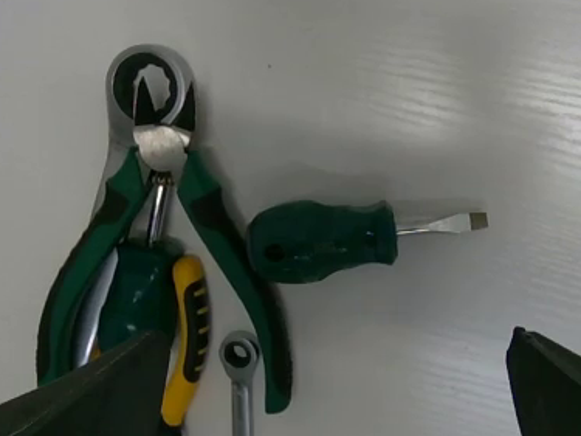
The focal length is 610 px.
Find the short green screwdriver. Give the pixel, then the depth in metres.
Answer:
(323, 242), 0.234 metres

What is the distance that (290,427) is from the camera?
0.288m

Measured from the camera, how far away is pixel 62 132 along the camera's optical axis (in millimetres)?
289

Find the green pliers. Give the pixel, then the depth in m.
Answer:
(237,262), 0.256 m

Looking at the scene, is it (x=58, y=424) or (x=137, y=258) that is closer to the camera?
(x=58, y=424)

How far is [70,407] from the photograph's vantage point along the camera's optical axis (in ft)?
0.325

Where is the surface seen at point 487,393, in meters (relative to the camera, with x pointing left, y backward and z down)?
(-0.086, -0.257, 0.077)

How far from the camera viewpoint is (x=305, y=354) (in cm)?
27.8

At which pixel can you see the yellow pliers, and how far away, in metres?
(185,345), 0.278 metres

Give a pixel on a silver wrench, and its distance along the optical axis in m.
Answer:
(147,87), 0.257 m

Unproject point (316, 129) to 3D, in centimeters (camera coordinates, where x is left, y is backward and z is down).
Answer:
(-1.1, -25.5, -3.6)

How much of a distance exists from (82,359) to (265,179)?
119 millimetres

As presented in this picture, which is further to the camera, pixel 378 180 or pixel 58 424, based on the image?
pixel 378 180

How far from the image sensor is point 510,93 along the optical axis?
0.751 ft

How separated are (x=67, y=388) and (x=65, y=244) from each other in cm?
20.7

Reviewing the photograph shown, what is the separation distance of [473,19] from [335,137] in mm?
70

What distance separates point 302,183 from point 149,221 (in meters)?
0.069

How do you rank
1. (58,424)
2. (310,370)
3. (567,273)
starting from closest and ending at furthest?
(58,424) → (567,273) → (310,370)

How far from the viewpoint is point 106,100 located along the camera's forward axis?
0.913 ft

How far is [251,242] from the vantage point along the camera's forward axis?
0.796 ft

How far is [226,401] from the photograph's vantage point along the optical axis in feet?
0.968
